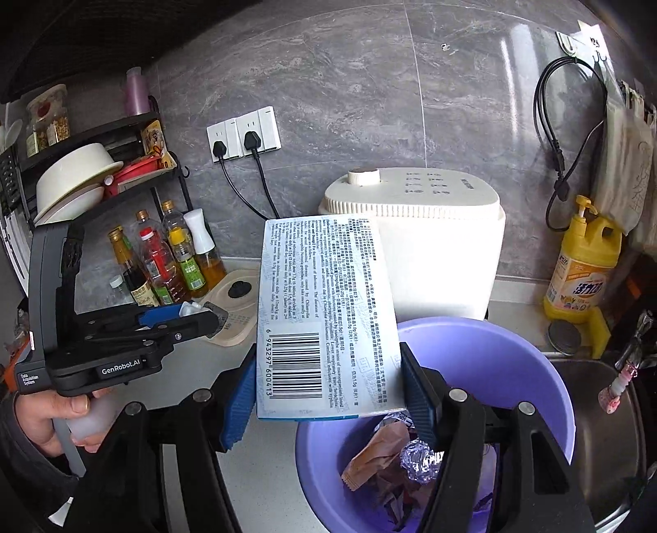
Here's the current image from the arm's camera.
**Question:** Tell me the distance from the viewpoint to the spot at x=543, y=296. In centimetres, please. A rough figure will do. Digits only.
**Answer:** 37

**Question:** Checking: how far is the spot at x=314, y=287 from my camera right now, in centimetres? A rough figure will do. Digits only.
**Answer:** 12

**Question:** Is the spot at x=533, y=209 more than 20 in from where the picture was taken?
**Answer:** no

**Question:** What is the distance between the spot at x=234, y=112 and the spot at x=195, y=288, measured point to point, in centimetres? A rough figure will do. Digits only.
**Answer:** 42

